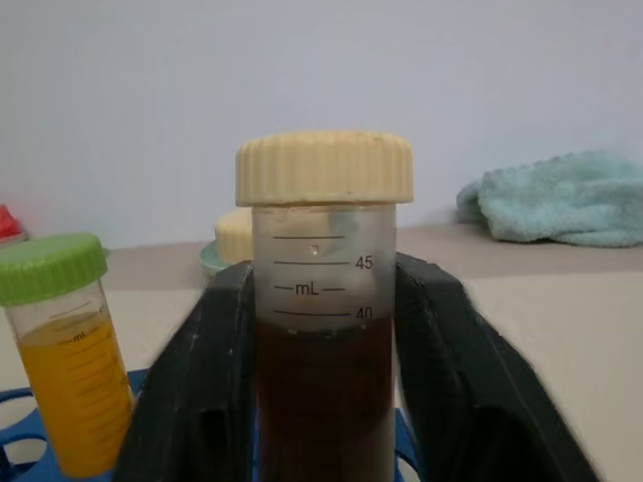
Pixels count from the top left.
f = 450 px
(1) A sideways reach starts at the green cap @ (43, 268) and ends at the cream cap @ (306, 167). Which image direction is that, right or left?
Solution: Right
(2) If the photo is flipped horizontally, on which side of the green cap @ (43, 268) would the cream cap @ (306, 167) appear: left or right?
Solution: Left
(3) If pixel size alone were used to judge real size, would that method overestimate or underestimate the cream cap @ (306, 167) relative to the green cap @ (43, 268)?
Solution: Overestimate
